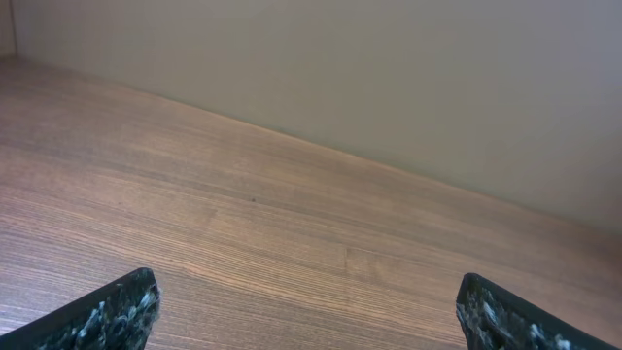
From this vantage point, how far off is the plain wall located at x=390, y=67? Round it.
About 57 cm.
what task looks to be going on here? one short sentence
No clear task is visible; the open gripper is just facing a bare surface.
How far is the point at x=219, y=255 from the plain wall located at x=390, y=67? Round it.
Straight line: 44 cm.
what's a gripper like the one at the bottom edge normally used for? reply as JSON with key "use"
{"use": "grasping and holding objects"}
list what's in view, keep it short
wood-grain surface, plain wall, two gripper fingers
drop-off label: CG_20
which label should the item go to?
CG_20
